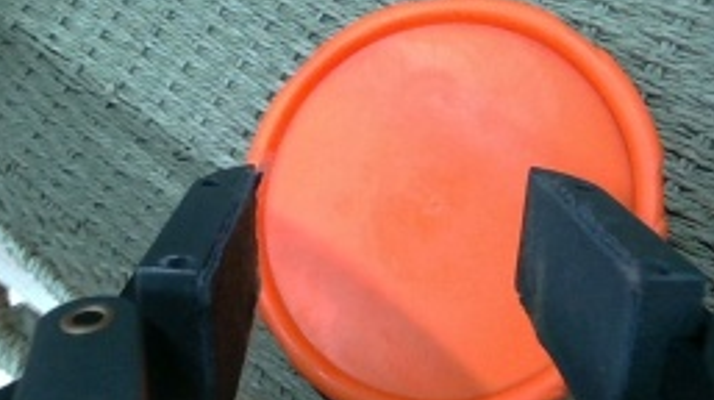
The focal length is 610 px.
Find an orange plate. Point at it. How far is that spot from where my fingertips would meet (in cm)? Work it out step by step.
Where the fingertips would meet: at (377, 201), depth ≈ 11.2 cm
Orange plate: at (454, 201), depth ≈ 21.1 cm
Ahead = object depth − fingertip depth = 21.1 − 11.2 = 9.9 cm
Right of the fingertips ≈ 3.5 cm
Down from the fingertips ≈ 0.6 cm
Distance = √(ahead² + right² + down²) = √(9.9² + 3.5² + 0.6²) = 10.5 cm
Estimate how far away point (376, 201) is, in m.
0.22
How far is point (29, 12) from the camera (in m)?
0.32
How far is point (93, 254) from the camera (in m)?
0.24
